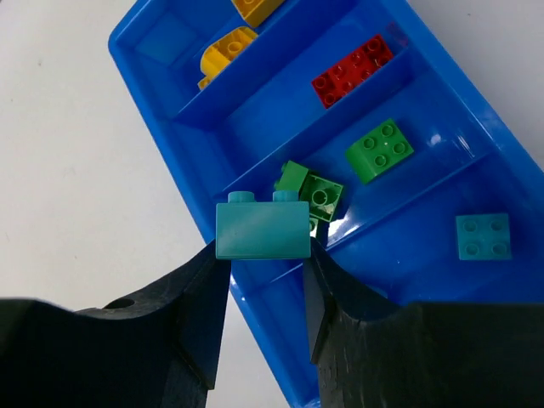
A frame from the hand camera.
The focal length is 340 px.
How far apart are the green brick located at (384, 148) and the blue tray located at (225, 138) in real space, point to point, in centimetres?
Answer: 15.9 cm.
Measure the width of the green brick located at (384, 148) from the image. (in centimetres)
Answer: 3.0 cm.
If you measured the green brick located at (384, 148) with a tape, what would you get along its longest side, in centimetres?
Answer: 4.5 cm.
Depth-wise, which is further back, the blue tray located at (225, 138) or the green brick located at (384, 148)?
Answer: The blue tray.
